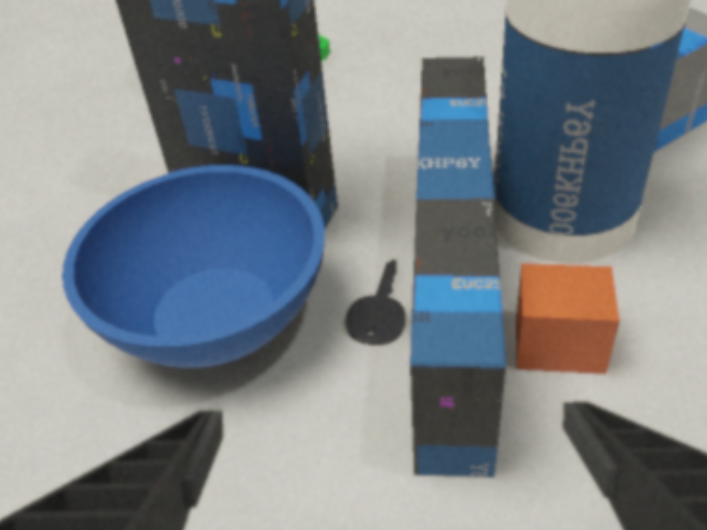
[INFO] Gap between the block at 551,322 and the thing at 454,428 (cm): 1.0 cm
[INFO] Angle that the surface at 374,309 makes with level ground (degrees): 0 deg
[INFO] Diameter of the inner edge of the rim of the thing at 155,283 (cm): 8.6 cm
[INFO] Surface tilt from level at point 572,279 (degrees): 0 deg
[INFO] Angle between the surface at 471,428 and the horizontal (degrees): 90 deg
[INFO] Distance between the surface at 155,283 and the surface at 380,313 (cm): 9.2 cm
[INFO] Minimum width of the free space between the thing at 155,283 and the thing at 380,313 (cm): 1.9 cm
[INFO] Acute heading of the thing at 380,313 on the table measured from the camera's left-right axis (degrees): 84 deg
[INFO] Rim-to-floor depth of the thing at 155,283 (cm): 3.5 cm
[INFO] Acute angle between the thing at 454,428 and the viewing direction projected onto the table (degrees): 9 deg
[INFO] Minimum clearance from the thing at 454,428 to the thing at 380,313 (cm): 0.5 cm
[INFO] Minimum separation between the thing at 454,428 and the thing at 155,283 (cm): 3.3 cm
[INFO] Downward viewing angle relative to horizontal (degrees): 44 deg
